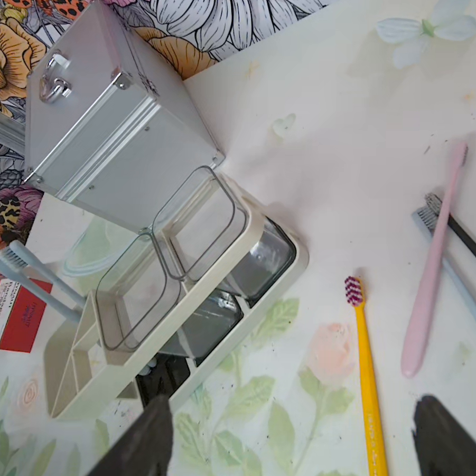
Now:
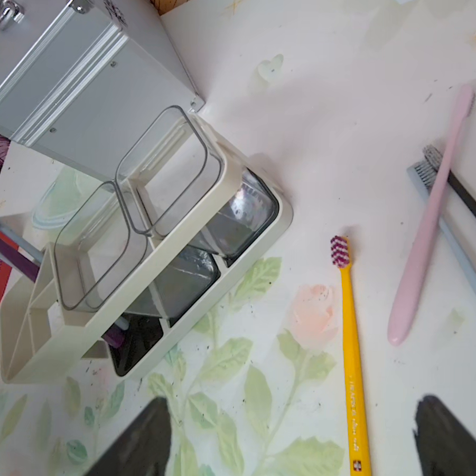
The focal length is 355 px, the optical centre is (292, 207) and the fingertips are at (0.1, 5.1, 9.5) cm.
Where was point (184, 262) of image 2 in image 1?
[210, 304]
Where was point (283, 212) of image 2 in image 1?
[300, 255]
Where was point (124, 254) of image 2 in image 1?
[161, 298]
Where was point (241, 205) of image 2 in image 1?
[260, 250]
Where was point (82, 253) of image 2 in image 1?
[118, 298]
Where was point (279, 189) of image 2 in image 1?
[295, 235]
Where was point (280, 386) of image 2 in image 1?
[302, 422]
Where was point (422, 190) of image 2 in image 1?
[426, 233]
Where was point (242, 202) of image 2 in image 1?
[262, 247]
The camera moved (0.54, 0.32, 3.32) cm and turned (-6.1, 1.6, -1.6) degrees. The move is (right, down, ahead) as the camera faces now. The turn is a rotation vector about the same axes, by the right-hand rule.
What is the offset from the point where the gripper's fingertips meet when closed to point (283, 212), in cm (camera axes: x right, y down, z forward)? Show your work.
Same point in image 1: (300, 255)
Lens distortion: small
Corrected for the turn = (300, 255) rotated by (6.1, -1.6, 1.6) degrees = (289, 217)
Shift in x = 289 - 283 = 6 px, too small to triangulate
Estimated depth: about 31.1 cm
Right of the camera = (x - centre x) * depth / focal length = (283 - 292) * 31.1 / 355 = -0.8 cm
Down from the camera = (y - centre y) * depth / focal length = (212 - 207) * 31.1 / 355 = 0.4 cm
Offset = (right, down, depth) - fingertips = (-0.8, 0.4, 31.1) - (0.1, 5.1, 9.5) = (-0.9, -4.7, 21.6) cm
Between the fingers? no
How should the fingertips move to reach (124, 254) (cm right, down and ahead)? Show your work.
Same point in image 1: (161, 298)
Lens distortion: small
Corrected for the turn = (161, 298) rotated by (6.1, -1.6, 1.6) degrees = (151, 256)
Shift in x = 151 - 124 = 27 px
Pixels from centre = 151 - 292 = -141 px
Depth = (focal length * move right - pixels from centre * move ahead) / shift = (355 * 0.54 - (-141) * 3.32) / 27 = (191.7 - (-468.12)) / 27 = 659.82 / 27 = 24.4 cm
Right of the camera: about -11.5 cm
Down from the camera: about 3.0 cm
Offset = (right, down, depth) - fingertips = (-11.5, 3.0, 24.4) - (0.1, 5.1, 9.5) = (-11.6, -2.1, 14.9) cm
Between the fingers? no
